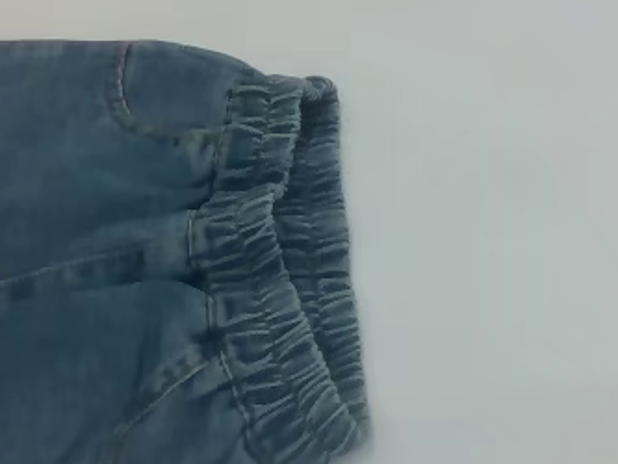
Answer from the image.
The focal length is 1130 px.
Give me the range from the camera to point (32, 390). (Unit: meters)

about 0.518 m

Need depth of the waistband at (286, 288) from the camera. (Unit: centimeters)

about 53.3 cm

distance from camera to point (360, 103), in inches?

about 23.9 in

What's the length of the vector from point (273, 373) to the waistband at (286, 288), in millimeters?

about 47 mm

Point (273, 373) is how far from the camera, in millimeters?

about 505 mm

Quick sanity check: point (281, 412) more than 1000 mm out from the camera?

no

